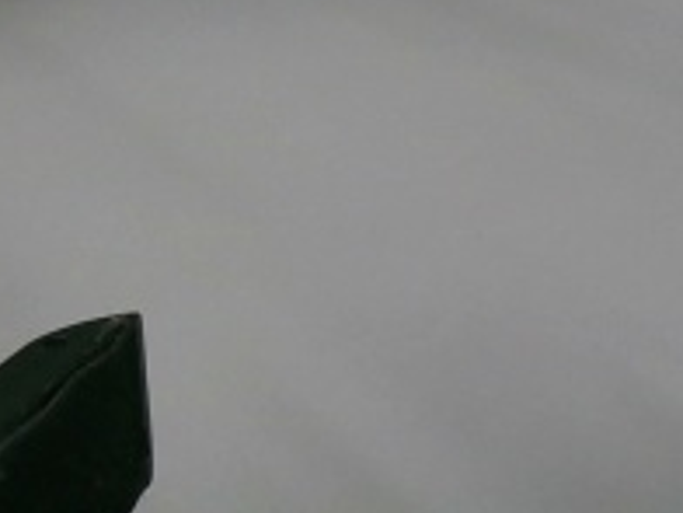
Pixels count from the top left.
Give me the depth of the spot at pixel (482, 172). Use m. 0.250
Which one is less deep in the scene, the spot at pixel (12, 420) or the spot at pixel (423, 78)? spot at pixel (12, 420)
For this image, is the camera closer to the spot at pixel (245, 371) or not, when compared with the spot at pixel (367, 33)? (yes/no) Yes.
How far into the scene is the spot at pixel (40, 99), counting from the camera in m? 0.323
